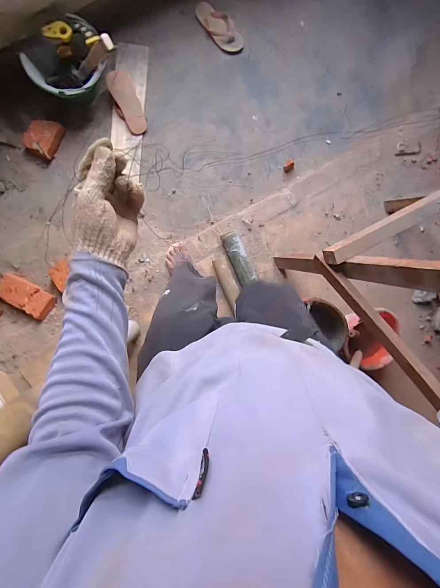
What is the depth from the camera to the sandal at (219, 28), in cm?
118.9
